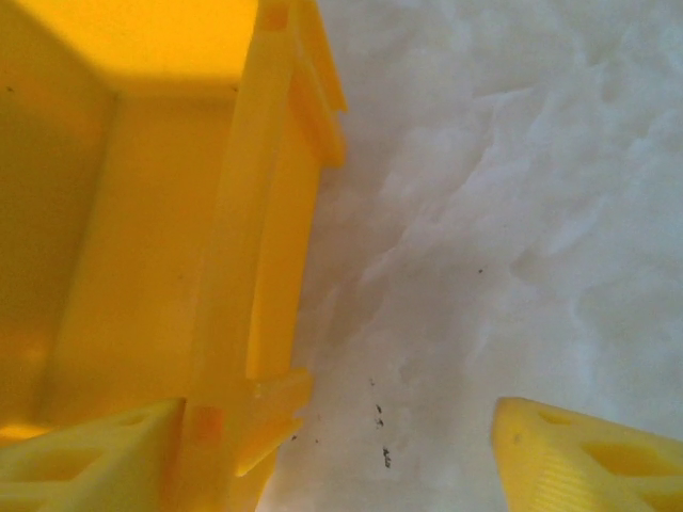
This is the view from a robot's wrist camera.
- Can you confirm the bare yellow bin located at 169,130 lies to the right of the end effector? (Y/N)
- N
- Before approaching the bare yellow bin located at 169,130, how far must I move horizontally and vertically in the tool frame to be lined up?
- left: 0.075 meters; up: 0.044 meters
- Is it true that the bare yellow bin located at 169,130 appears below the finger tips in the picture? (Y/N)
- N
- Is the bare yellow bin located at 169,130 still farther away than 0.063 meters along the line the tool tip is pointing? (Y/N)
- Y
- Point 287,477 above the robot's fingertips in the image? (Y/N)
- N
